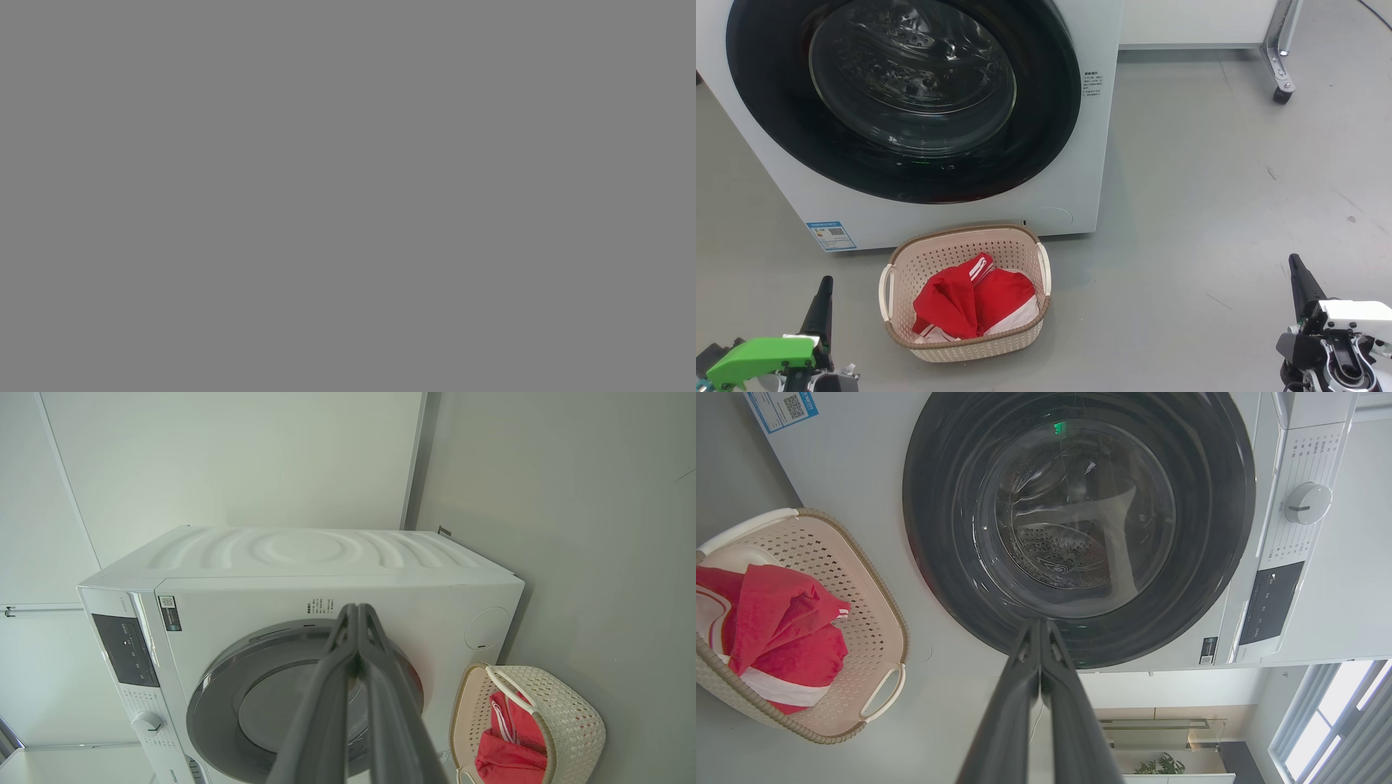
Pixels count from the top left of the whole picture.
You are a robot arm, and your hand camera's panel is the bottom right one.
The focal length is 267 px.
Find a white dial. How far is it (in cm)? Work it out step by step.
Position in the image: (1307, 503)
Edges: (1303, 524), (1312, 482)
Apparent size = √((1312 − 1303)² + (524 − 482)²) = 43 px
True size ≈ 5.0 cm
Distance = focal length × true size ÷ apparent size = 267 × 5.0 ÷ 43 = 31.0 cm
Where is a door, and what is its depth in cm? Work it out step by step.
Position in the image: (941, 528)
Edges: (907, 530), (1248, 530)
Apparent size = 1248 − 907 = 341 px
True size ≈ 44.3 cm
Distance = focal length × true size ÷ apparent size = 267 × 44.3 ÷ 341 = 34.7 cm
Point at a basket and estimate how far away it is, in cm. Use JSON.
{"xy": [875, 610], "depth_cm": 44.0}
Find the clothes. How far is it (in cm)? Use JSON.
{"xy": [783, 620], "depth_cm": 29.7}
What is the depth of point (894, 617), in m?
0.450
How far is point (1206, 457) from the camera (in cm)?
29.8
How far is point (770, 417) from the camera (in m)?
0.351
